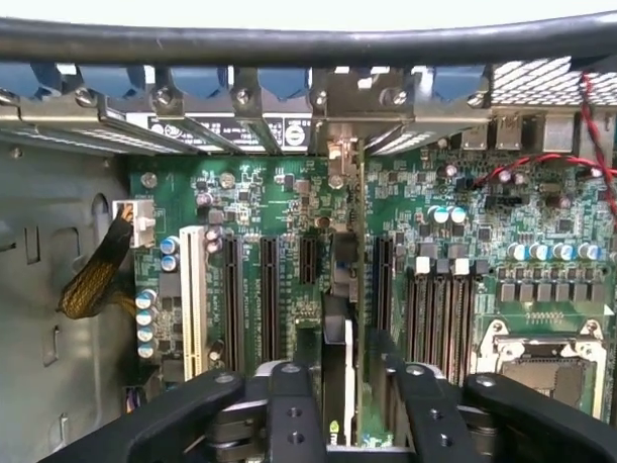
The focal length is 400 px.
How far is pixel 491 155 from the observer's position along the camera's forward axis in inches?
8.39

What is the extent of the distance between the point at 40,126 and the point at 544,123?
0.203m

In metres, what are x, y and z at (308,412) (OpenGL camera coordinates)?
(0.000, -0.039, -0.085)

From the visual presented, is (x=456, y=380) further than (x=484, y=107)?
Yes

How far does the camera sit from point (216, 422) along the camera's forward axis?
0.094 m

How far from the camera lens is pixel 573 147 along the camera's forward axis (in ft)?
0.619

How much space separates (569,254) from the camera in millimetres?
215

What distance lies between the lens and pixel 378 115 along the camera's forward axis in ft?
0.346

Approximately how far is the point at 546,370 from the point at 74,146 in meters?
0.264

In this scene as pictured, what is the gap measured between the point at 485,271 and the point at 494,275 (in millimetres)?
25

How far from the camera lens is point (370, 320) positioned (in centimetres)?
22.1

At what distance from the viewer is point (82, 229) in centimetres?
18.2

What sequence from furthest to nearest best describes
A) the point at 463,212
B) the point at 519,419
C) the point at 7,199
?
the point at 463,212, the point at 7,199, the point at 519,419

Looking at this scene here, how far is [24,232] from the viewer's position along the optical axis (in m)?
0.145

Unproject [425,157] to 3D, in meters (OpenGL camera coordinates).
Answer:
(0.063, 0.040, -0.214)

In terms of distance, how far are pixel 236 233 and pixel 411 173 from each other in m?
0.100

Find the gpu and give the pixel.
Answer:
(344, 319)

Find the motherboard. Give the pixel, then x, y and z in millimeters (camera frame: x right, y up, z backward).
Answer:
(253, 198), at (-29, 18, -215)

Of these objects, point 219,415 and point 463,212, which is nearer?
point 219,415
